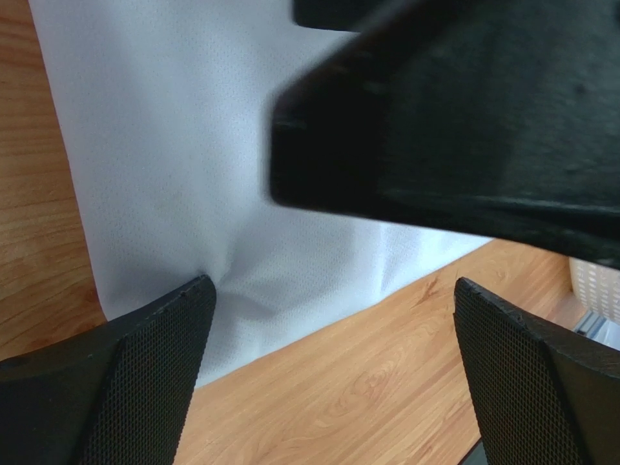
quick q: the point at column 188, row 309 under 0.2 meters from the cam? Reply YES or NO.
YES
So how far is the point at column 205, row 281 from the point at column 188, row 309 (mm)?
It comes to 20 millimeters.
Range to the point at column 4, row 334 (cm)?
11.8 centimeters, roughly.
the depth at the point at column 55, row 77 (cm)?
The depth is 11.2 centimeters.
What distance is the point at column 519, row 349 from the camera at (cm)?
That's 9.3 centimeters.
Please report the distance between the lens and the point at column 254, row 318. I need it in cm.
Looks like 16.5 centimeters.
